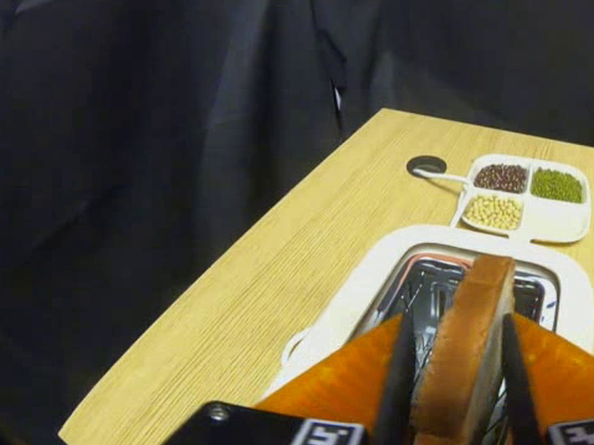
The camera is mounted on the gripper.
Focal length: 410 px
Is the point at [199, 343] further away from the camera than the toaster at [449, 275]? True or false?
true

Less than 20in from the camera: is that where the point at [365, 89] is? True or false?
false

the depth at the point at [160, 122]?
The point at [160, 122] is at a depth of 71.1cm.

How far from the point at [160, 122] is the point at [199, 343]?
The estimated distance from the point at [160, 122] to the point at [199, 343] is 49.6cm.

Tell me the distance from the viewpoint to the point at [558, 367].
The depth of the point at [558, 367] is 9.2cm.

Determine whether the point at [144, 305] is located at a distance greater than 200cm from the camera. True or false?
false

